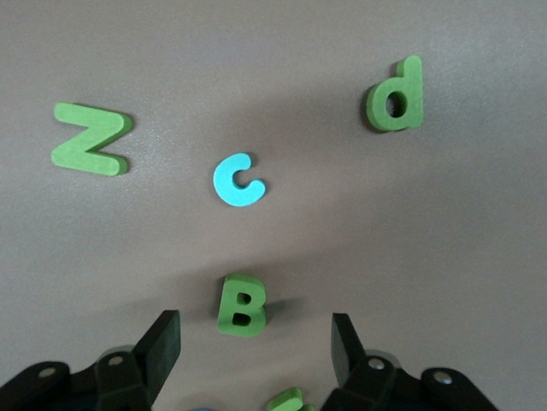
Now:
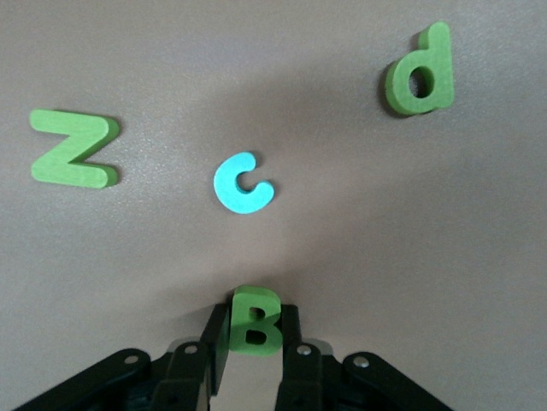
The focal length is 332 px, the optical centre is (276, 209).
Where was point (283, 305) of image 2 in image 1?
[267, 291]
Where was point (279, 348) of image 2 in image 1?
[260, 328]
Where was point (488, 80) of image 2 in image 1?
[453, 107]
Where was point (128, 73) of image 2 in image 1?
[144, 76]
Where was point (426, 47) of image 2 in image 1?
[402, 75]
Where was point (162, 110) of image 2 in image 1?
[172, 111]
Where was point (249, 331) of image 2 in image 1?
[235, 314]
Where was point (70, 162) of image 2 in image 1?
[87, 151]
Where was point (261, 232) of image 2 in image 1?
[251, 224]
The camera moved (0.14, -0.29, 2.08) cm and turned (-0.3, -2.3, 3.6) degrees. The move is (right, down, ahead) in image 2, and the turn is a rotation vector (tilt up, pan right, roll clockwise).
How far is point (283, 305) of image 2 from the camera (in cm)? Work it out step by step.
In image 1: (267, 291)
Lens distortion: small
Without the rotation = (267, 291) rotated by (0.3, 2.3, -3.6) degrees = (285, 289)
Disparity in y = 289 - 305 = -16 px
Pixels from centre = 289 - 209 = 80 px
Depth = (focal length * move down - pixels from centre * move ahead) / disparity = (332 * (-0.29) - 80 * 2.08) / (-16) = (-96.28 - 166.4) / (-16) = -262.68 / (-16) = 16.4 cm
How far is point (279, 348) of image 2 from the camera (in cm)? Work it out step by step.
In image 1: (260, 328)
Lens distortion: small
Without the rotation = (260, 328) rotated by (0.3, 2.3, -3.6) degrees = (281, 326)
Disparity in y = 326 - 348 = -22 px
Pixels from centre = 326 - 209 = 117 px
Depth = (focal length * move down - pixels from centre * move ahead) / disparity = (332 * (-0.29) - 117 * 2.08) / (-22) = (-96.28 - 243.36) / (-22) = -339.64 / (-22) = 15.4 cm
